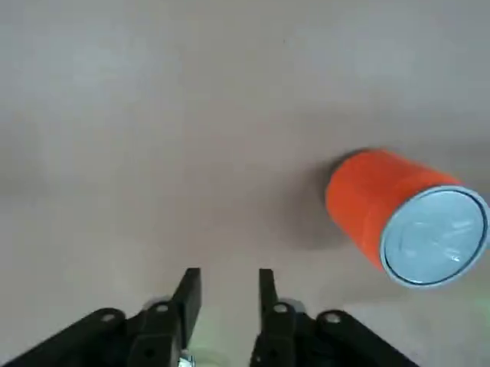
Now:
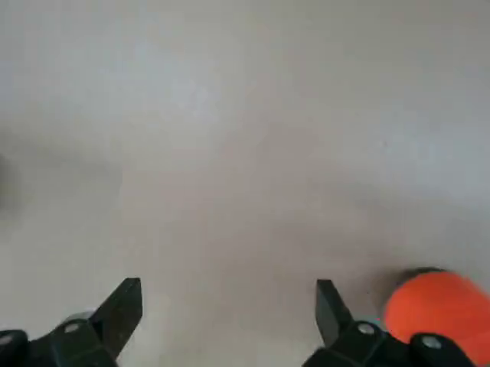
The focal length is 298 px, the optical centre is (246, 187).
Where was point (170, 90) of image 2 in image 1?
[29, 33]
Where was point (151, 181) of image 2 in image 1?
[49, 139]
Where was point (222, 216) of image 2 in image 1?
[134, 156]
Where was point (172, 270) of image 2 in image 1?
[104, 221]
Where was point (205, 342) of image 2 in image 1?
[160, 279]
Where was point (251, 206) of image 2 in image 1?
[159, 138]
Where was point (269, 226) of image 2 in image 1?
[184, 154]
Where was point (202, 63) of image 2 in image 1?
out of view
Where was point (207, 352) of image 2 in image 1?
[164, 287]
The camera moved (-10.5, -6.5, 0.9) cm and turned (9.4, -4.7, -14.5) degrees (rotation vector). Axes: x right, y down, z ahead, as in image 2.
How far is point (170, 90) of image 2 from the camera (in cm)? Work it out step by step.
Same point in image 1: (29, 33)
Lens distortion: small
Without the rotation = (29, 33) rotated by (-9.4, 4.7, 14.5) degrees = (112, 56)
Parallax in x = 112 - 170 = -58 px
Pixels from centre = 112 - 246 = -134 px
Depth = (focal length · move right - pixels from centre · move ahead) / parallax = (298 · (-10.5) - (-134) · 0.9) / (-58) = (-3129 - (-120.6)) / (-58) = -3008.4 / (-58) = 51.9 cm
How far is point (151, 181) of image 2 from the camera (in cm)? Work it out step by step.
Same point in image 1: (49, 139)
Lens distortion: small
Without the rotation = (49, 139) rotated by (-9.4, 4.7, 14.5) degrees = (97, 148)
Parallax in x = 97 - 151 = -54 px
Pixels from centre = 97 - 246 = -149 px
Depth = (focal length · move right - pixels from centre · move ahead) / parallax = (298 · (-10.5) - (-149) · 0.9) / (-54) = (-3129 - (-134.1)) / (-54) = -2994.9 / (-54) = 55.5 cm
